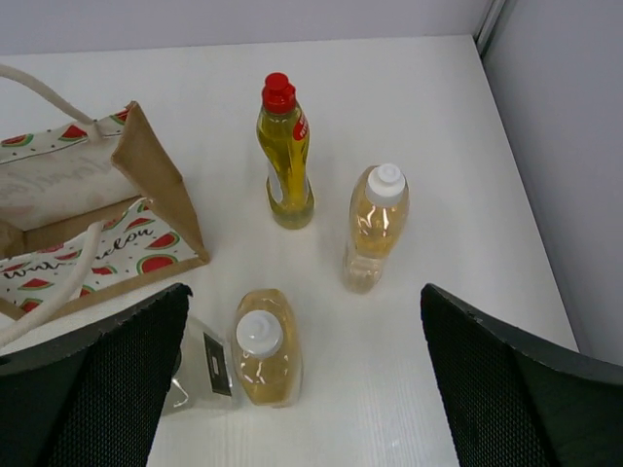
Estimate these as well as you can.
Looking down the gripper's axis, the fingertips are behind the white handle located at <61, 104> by 8.7 inches.
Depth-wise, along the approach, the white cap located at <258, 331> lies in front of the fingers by 1.3 inches.
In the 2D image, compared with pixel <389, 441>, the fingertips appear higher.
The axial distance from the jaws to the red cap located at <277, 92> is 8.7 inches.
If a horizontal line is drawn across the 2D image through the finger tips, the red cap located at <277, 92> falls above it.
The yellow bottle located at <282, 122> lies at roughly 13.6 inches from the camera.
